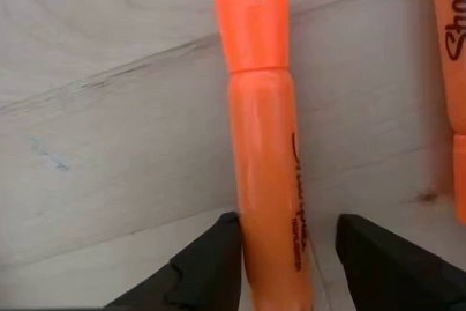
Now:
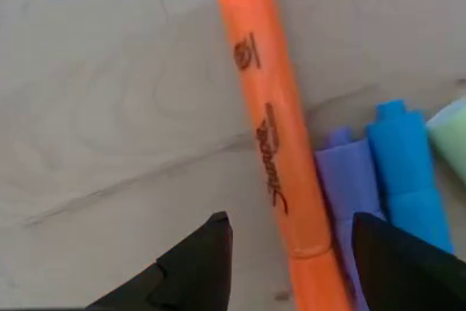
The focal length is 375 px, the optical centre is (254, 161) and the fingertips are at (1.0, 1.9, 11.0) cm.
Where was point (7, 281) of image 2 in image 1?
[56, 158]
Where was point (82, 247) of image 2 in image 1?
[169, 118]
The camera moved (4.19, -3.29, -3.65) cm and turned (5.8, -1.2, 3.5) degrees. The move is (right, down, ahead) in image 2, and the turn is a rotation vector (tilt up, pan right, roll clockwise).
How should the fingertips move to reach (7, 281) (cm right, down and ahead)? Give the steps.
Same point in image 1: (56, 158)
Lens distortion: small
Corrected for the turn = (56, 158) rotated by (-5.8, 1.2, -3.5) degrees = (66, 208)
Disparity in y = 208 − 281 = -73 px
Pixels from centre = 208 − 161 = 47 px
Depth = (focal length × move down − pixels from centre × move ahead) ÷ disparity = (375 × (-3.29) − 47 × (-3.65)) ÷ (-73) = (-1233.75 − (-171.55)) ÷ (-73) = -1062.2 ÷ (-73) = 14.6 cm
Right of the camera ≈ -9.8 cm
Down from the camera ≈ 4.7 cm
From the fingertips = (right, down, depth) − fingertips = (-9.8, 4.7, 14.6) − (1.0, 1.9, 11.0) = (-10.8, 2.8, 3.6) cm
Between the fingers? no
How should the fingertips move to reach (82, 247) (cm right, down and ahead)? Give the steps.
Same point in image 1: (169, 118)
Lens distortion: small
Corrected for the turn = (169, 118) rotated by (-5.8, 1.2, -3.5) degrees = (176, 161)
Disparity in x = 176 − 82 = 94 px
Pixels from centre = 176 − 254 = -78 px
Depth = (focal length × move right − pixels from centre × move ahead) ÷ disparity = (375 × 4.19 − (-78) × (-3.65)) ÷ 94 = (1571.25 − 284.7) ÷ 94 = 1286.55 ÷ 94 = 13.7 cm
Right of the camera = (x − centre x) × depth ÷ focal length = (82 − 254) × 13.7 ÷ 375 = -6.3 cm
Down from the camera = (y − centre y) × depth ÷ focal length = (247 − 161) × 13.7 ÷ 375 = 3.1 cm
From the fingertips = (right, down, depth) − fingertips = (-6.3, 3.1, 13.7) − (1.0, 1.9, 11.0) = (-7.3, 1.2, 2.7) cm
Between the fingers? no
